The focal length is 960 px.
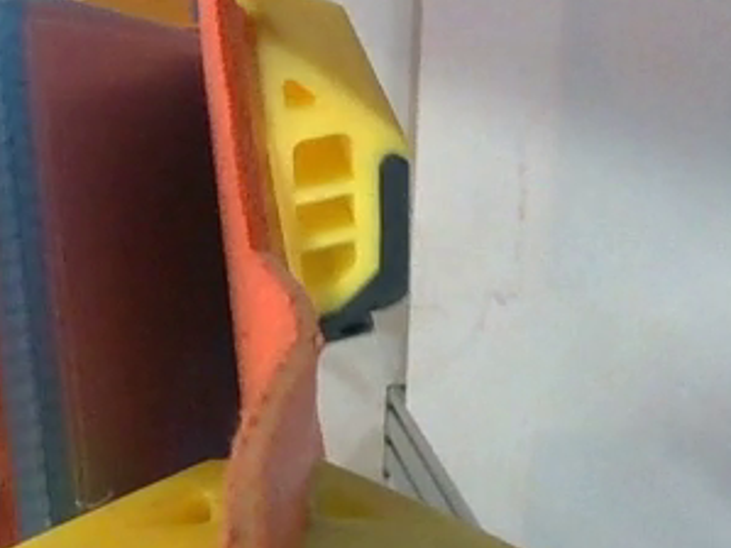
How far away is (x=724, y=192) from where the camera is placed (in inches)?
13.09

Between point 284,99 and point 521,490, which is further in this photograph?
point 521,490

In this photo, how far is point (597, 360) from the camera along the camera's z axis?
43.1 cm

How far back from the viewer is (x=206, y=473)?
88mm

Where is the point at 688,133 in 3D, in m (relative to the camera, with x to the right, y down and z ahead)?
(0.113, -0.051, 0.351)

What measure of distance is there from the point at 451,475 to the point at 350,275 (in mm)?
492

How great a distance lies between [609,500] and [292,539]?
37.6 centimetres

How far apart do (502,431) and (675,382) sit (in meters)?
0.190

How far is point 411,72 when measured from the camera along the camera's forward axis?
27.92 inches

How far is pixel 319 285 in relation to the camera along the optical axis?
0.173 m

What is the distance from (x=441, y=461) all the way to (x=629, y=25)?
14.35 inches

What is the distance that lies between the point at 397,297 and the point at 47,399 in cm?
8.2

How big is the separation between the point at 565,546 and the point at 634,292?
0.142m

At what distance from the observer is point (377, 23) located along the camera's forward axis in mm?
714

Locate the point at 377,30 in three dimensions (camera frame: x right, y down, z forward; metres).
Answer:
(0.009, -0.183, 0.716)

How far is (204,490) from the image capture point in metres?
0.085

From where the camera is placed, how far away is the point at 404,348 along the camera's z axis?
2.593 feet

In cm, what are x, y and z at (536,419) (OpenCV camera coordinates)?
(8.3, 7.1, 50.2)

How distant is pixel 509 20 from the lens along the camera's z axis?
1.684ft
